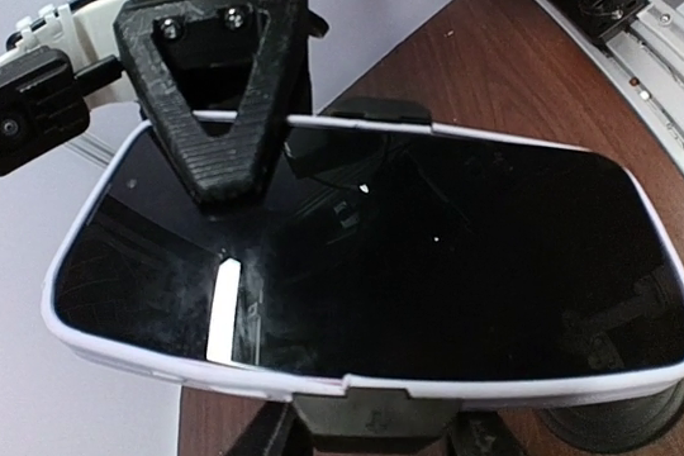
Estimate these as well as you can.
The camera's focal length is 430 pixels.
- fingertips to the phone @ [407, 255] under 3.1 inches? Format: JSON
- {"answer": true}
